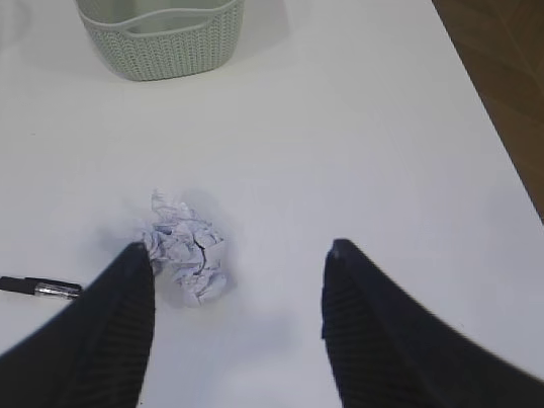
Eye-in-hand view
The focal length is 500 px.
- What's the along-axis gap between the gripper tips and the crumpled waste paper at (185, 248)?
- 20.3 centimeters
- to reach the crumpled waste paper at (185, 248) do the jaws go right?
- no
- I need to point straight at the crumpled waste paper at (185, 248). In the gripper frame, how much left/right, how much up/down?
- 3.2 centimeters left and 14.2 centimeters down
